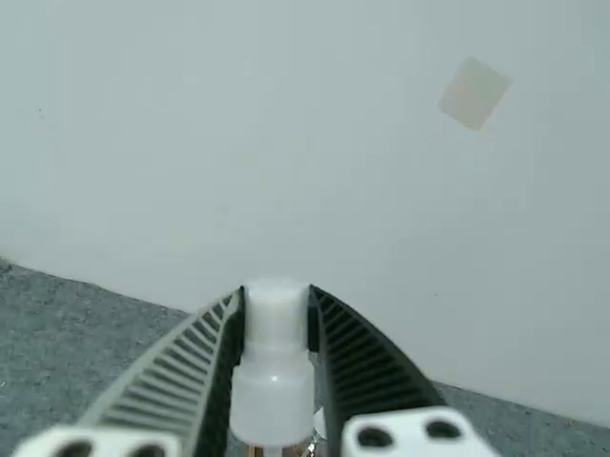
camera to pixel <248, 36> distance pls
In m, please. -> Pixel <248, 36> is at a depth of 0.453 meters.
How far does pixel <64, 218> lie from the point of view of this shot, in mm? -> The camera is separated from pixel <64, 218> by 547 millimeters.
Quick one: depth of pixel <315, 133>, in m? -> Pixel <315, 133> sits 0.498 meters from the camera.
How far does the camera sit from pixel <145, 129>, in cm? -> Pixel <145, 129> sits 49.8 centimeters from the camera.
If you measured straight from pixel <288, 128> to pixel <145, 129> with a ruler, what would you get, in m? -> Taking depth into account, pixel <288, 128> and pixel <145, 129> are 0.165 meters apart.
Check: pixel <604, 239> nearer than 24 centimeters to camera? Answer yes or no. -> No
